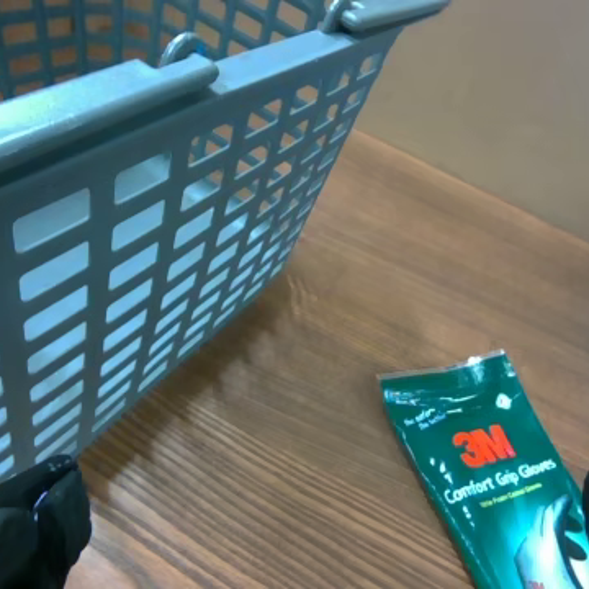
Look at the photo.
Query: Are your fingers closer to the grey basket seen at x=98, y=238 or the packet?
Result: grey basket
